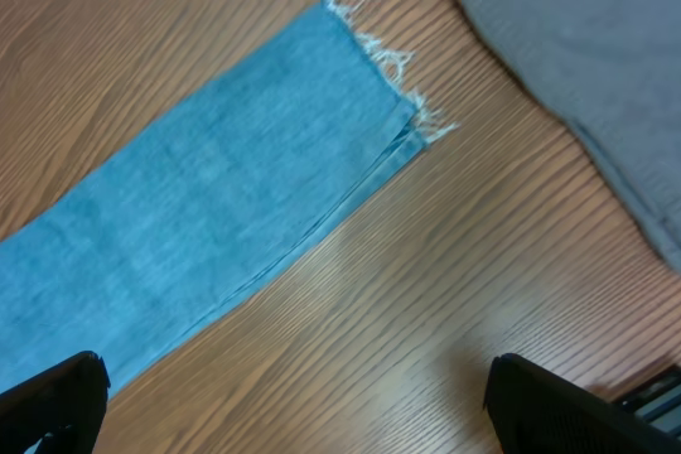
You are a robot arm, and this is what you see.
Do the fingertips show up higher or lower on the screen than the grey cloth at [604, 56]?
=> The fingertips are lower in the photo.
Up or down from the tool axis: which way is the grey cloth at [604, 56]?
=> It's up in the gripper's frame.
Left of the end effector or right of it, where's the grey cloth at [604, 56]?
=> Hmm, right.
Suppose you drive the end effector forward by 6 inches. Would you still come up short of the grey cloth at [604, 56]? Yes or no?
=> yes
